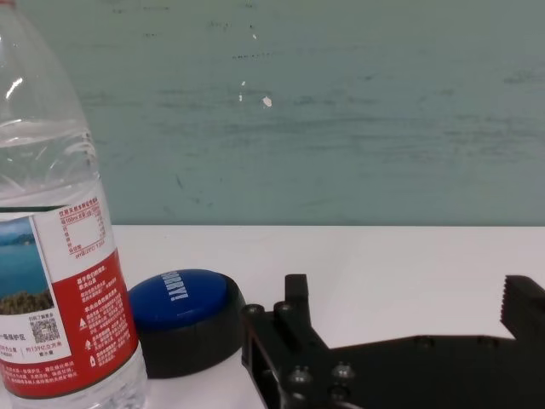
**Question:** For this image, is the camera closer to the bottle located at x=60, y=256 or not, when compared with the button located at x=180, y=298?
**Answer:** Yes.

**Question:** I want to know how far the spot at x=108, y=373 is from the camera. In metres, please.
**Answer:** 0.242 metres.

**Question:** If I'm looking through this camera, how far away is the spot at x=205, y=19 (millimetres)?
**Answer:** 473 millimetres.

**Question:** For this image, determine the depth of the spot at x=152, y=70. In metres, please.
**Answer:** 0.504 metres.

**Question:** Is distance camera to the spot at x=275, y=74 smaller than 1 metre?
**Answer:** Yes.

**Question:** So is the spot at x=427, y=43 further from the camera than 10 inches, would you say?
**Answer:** Yes.

